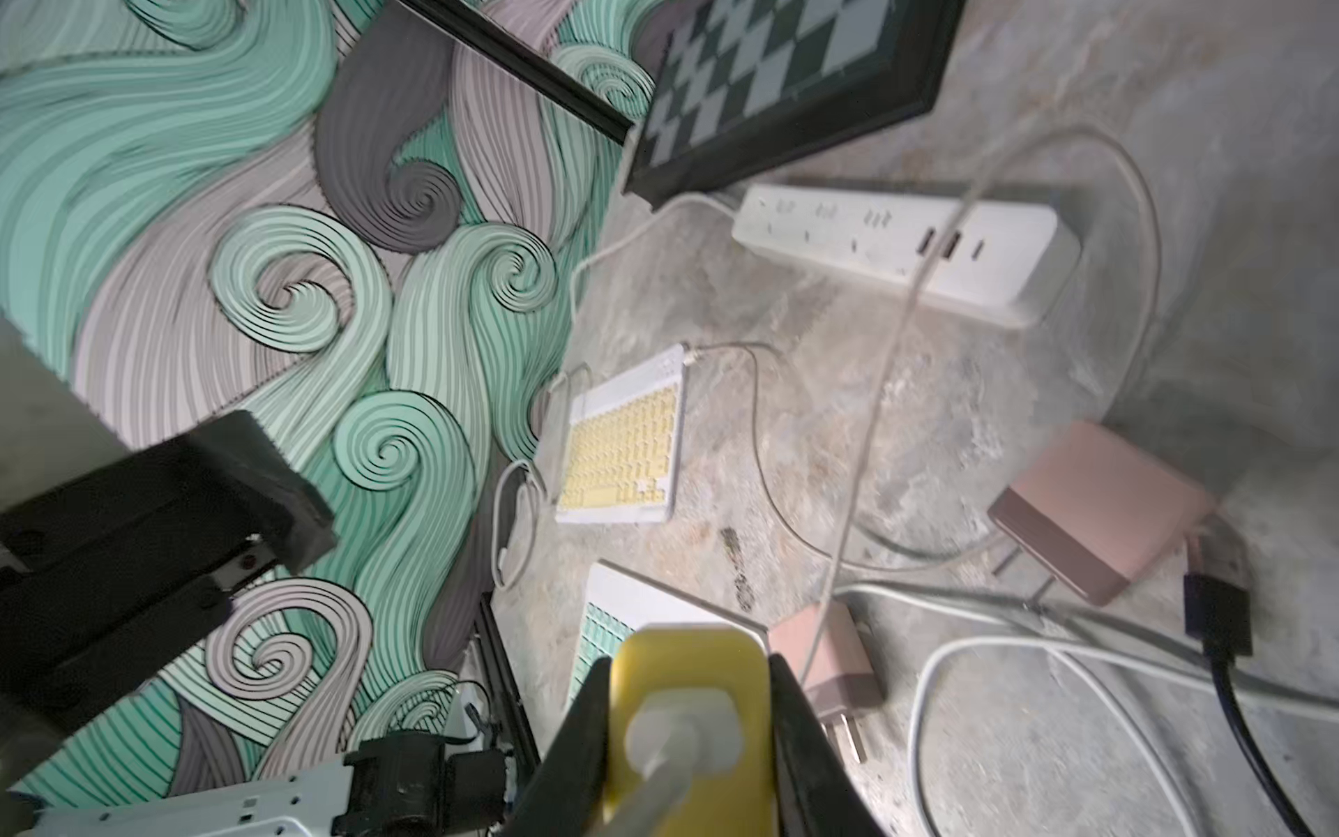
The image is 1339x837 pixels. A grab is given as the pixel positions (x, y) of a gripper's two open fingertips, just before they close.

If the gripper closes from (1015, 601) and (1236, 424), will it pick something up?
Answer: Yes

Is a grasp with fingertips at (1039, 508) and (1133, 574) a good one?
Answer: No

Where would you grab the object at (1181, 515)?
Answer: [[1033, 587], [1190, 433]]

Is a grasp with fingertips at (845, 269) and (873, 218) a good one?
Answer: No

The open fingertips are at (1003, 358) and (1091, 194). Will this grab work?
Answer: No

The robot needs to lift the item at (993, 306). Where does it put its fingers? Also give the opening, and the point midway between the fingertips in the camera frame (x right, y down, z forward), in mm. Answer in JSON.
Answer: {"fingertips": [[833, 296], [886, 188]], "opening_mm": 63, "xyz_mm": [105, -94, 279]}

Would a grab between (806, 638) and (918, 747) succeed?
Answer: No

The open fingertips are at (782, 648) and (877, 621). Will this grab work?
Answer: Yes

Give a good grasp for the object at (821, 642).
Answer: [[786, 658], [874, 625]]

